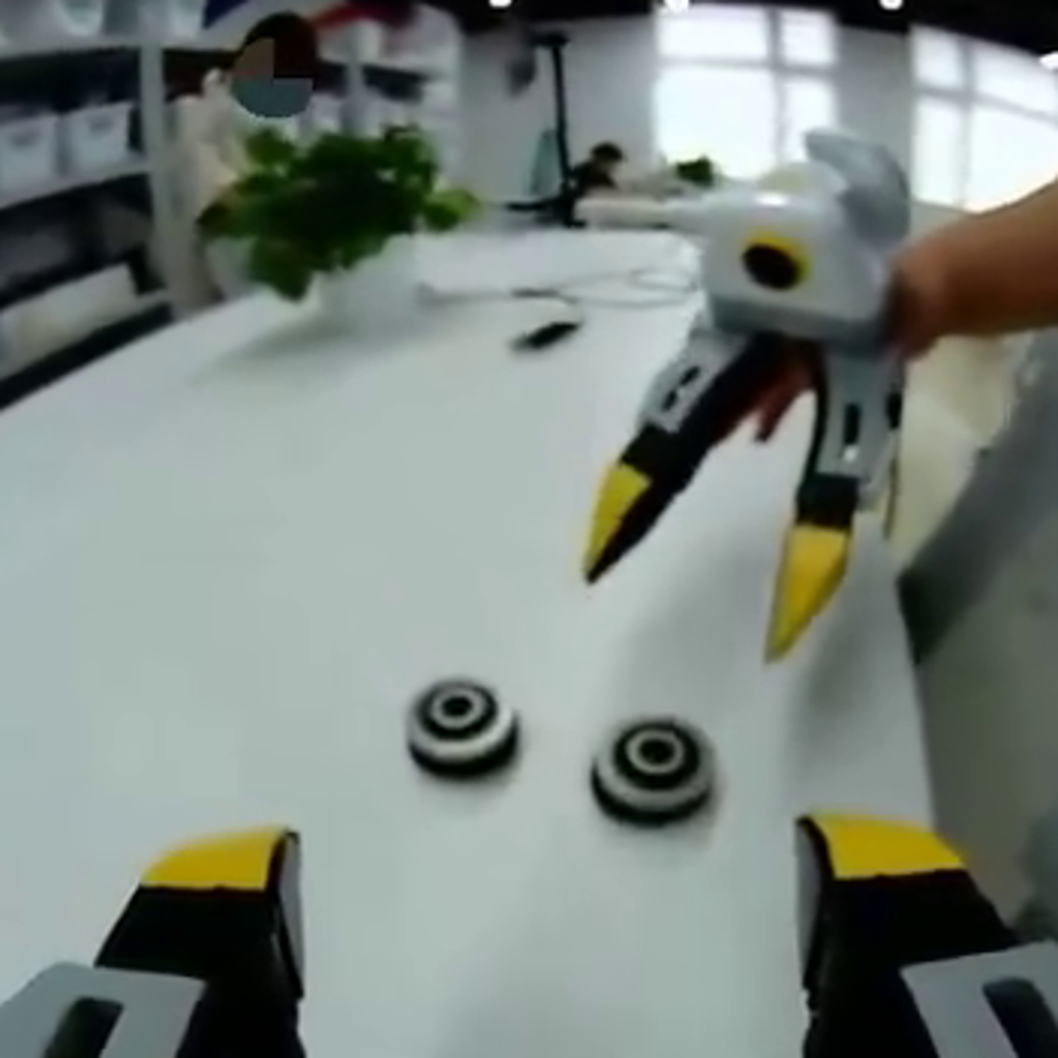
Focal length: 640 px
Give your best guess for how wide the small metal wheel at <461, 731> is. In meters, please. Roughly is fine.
approx. 0.04 meters
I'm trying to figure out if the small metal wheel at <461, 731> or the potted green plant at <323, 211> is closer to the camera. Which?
the small metal wheel
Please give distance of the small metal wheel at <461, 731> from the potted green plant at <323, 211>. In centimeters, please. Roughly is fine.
approx. 72 centimeters
